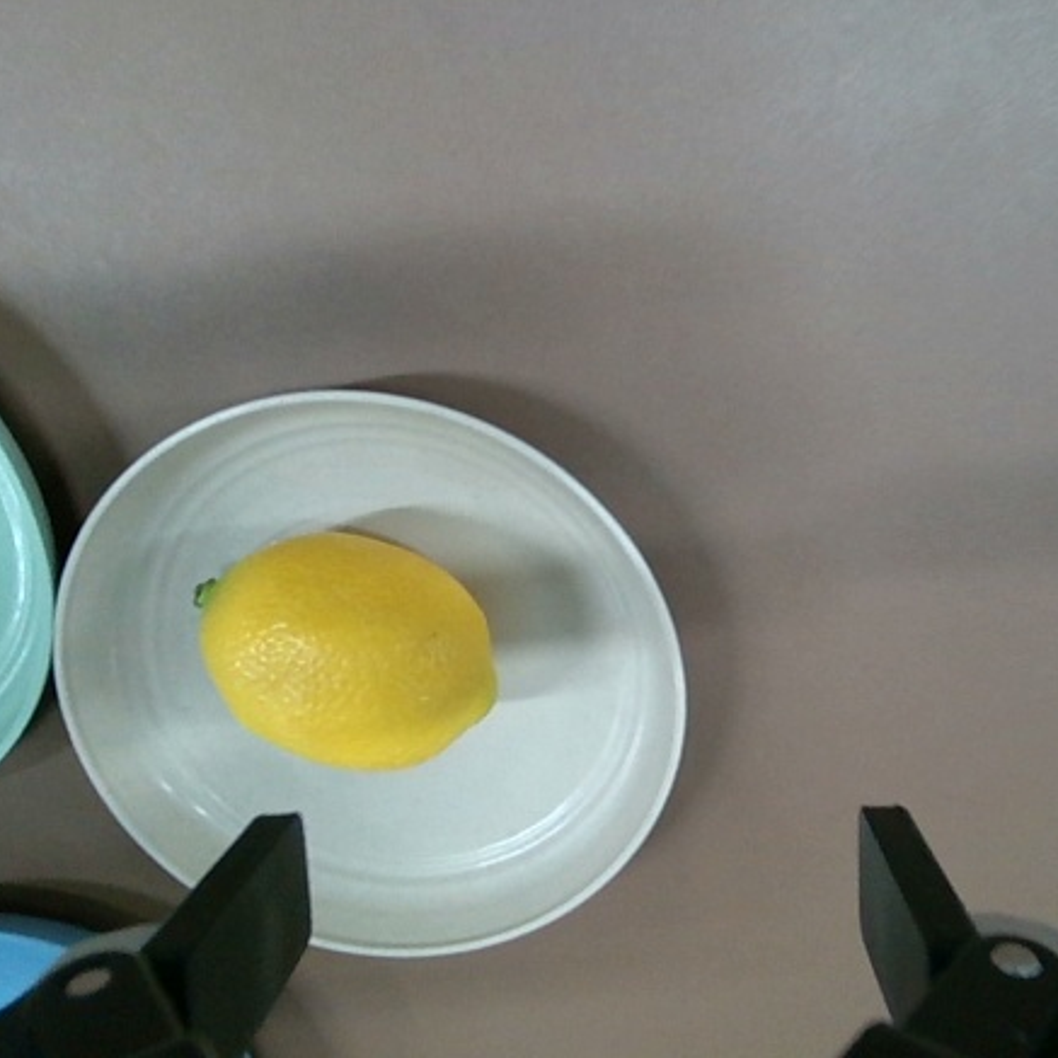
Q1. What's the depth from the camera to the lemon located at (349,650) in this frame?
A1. 24.0 cm

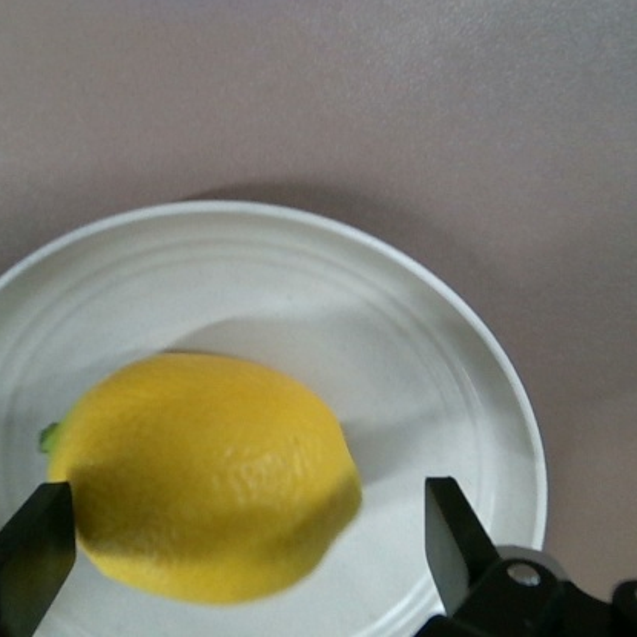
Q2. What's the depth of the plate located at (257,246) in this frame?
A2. 17.6 cm

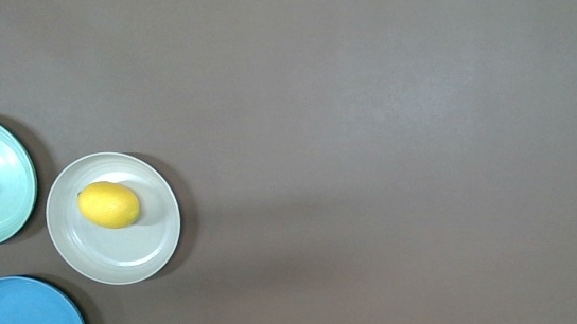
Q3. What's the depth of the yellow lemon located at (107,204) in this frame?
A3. 54.7 cm

